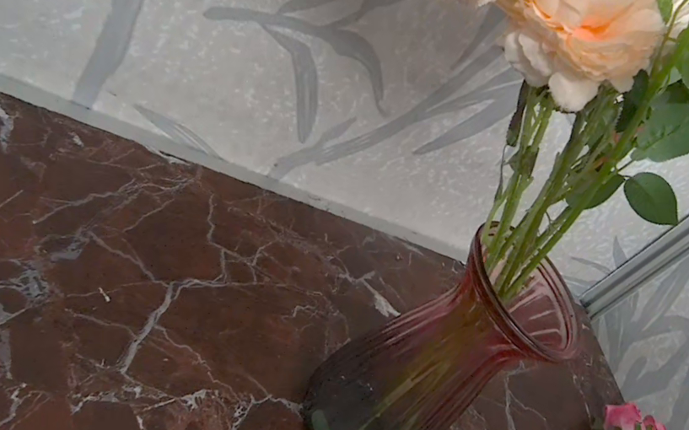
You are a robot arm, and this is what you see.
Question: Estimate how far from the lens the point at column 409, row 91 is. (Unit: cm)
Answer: 60.3 cm

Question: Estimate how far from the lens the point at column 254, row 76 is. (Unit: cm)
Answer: 56.2 cm

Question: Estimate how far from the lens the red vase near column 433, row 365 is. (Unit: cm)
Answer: 40.8 cm

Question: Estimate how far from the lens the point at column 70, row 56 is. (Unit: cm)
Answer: 52.0 cm

